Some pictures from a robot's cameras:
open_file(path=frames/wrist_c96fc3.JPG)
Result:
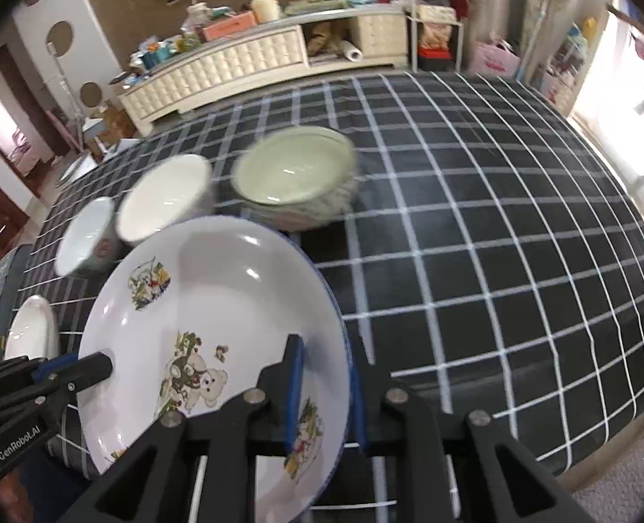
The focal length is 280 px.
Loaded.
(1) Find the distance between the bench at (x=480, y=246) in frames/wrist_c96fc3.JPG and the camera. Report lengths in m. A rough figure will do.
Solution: 0.21
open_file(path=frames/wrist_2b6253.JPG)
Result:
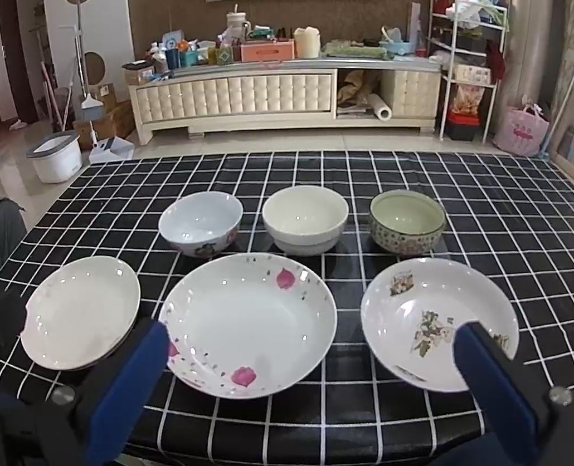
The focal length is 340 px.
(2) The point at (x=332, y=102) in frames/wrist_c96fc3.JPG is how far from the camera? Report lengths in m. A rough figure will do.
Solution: 0.37
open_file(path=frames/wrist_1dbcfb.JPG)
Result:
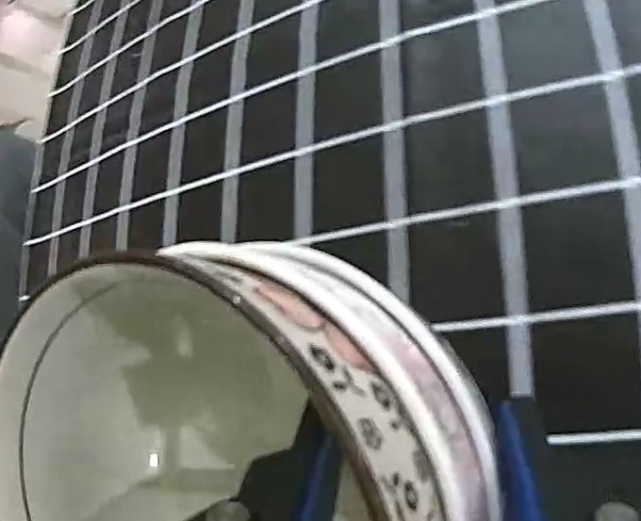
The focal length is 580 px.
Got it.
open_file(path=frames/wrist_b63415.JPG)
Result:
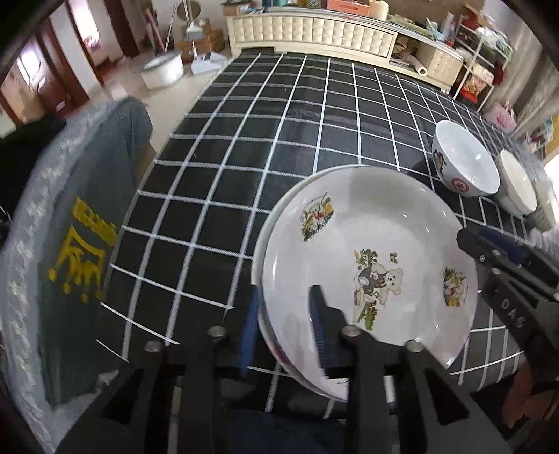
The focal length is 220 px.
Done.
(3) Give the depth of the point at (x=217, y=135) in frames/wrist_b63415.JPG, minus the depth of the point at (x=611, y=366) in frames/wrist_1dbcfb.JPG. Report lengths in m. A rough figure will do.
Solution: 0.05
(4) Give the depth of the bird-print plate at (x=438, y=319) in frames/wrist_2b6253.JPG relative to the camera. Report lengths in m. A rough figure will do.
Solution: 0.35
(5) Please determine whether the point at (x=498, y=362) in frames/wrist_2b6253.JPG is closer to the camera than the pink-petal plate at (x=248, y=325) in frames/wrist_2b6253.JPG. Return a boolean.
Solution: true
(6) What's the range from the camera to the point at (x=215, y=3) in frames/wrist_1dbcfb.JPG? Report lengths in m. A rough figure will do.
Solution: 0.37
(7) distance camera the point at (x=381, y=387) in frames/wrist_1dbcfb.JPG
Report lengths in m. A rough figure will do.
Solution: 0.10
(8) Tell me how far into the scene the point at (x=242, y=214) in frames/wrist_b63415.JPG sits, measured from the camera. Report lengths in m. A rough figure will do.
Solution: 0.20
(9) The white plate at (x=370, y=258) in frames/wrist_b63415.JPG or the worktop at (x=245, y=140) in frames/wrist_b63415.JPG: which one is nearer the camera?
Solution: white plate
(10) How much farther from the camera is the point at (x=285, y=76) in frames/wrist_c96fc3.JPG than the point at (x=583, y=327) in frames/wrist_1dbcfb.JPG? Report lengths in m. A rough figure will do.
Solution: 1.11
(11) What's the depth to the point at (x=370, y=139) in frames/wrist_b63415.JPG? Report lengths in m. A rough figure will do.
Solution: 0.24
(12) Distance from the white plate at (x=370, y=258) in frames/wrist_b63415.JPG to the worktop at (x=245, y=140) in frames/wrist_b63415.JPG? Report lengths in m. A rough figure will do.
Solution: 0.19
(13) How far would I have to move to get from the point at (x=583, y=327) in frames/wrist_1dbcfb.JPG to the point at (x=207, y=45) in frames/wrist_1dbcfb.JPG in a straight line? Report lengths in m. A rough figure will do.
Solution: 0.29
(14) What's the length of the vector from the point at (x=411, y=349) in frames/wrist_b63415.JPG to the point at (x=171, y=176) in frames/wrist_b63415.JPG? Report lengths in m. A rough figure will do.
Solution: 0.26
